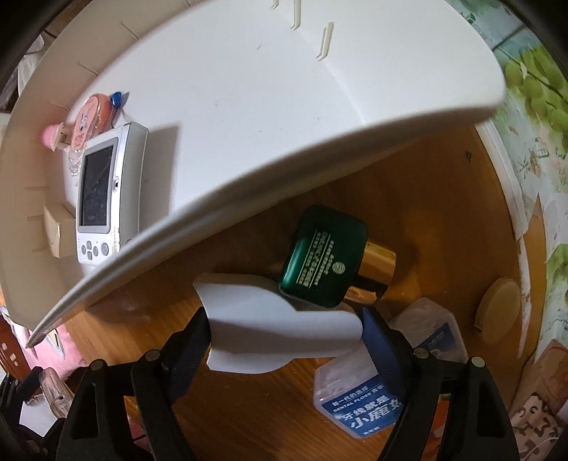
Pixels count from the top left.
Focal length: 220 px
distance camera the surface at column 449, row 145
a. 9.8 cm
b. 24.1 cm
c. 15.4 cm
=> a.
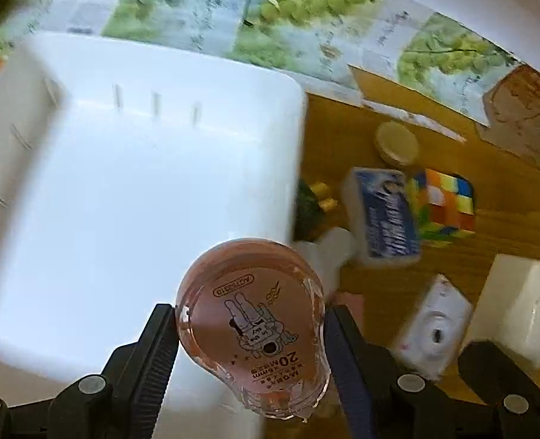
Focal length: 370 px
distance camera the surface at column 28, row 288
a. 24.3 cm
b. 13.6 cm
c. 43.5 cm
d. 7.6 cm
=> a.
